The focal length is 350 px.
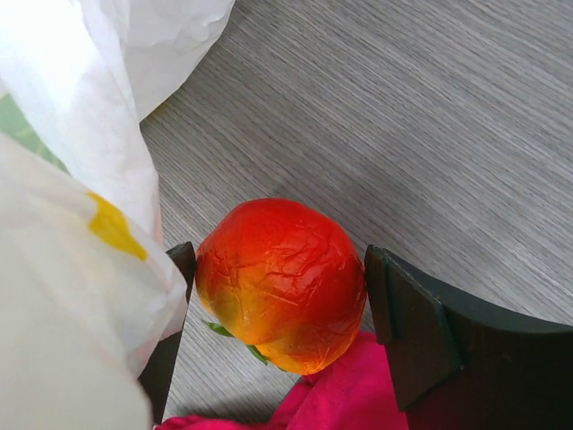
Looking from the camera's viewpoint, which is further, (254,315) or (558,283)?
(558,283)

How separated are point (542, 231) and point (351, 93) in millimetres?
121

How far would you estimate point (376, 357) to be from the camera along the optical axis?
0.157m

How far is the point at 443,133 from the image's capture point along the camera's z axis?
18.6 centimetres

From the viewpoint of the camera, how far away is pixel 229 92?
216mm

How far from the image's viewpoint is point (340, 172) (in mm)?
196

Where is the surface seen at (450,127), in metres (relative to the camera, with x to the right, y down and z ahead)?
(0.087, -0.046, 0.186)

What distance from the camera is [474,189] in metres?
0.180

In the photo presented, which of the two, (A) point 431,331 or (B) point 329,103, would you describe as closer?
(A) point 431,331

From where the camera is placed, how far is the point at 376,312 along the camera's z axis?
0.456 feet

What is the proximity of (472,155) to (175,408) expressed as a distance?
215mm

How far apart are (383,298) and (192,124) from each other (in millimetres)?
157

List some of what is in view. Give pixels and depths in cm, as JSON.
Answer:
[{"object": "red-orange round fruit", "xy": [282, 282], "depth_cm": 11.9}]

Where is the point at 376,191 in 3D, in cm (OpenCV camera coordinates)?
(4.8, -1.3, 19.0)

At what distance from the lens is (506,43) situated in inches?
7.25

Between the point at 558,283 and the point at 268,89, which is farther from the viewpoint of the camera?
the point at 268,89

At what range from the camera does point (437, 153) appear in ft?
0.609
